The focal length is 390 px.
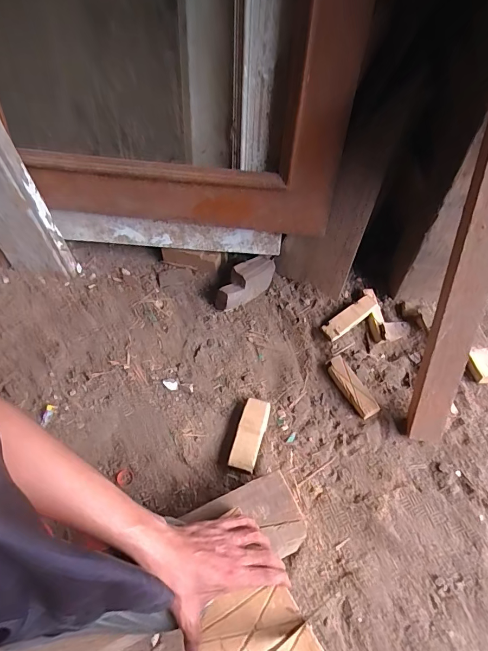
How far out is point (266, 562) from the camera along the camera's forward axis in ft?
1.562

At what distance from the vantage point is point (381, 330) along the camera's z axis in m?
0.789

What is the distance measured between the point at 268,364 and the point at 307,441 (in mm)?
167

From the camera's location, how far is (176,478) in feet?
2.135

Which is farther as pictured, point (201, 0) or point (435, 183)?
point (435, 183)

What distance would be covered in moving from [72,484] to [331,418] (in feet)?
1.536

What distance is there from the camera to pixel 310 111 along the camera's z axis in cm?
57.9

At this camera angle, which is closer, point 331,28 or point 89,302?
point 331,28

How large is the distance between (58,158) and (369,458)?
752 mm

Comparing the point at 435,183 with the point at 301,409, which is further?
the point at 435,183

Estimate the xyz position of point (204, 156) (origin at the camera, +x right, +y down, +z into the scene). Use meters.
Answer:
(-0.073, -0.308, 0.706)

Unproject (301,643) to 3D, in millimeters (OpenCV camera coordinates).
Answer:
(68, 373, 452)

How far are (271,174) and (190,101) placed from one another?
0.609 feet

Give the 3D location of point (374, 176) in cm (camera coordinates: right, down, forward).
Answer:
(23.5, -26.8, 69.8)

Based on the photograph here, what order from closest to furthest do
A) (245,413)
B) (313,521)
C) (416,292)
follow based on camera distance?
(313,521)
(245,413)
(416,292)

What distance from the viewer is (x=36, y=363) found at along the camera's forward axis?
2.474 ft

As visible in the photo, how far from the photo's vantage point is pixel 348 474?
2.161 feet

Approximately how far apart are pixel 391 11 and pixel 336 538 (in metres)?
0.773

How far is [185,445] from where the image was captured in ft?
2.226

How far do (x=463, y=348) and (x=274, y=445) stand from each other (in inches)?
13.51

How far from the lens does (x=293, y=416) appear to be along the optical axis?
2.340ft

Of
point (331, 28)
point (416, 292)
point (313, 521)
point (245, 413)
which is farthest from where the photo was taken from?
point (416, 292)

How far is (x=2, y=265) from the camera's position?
0.830 m
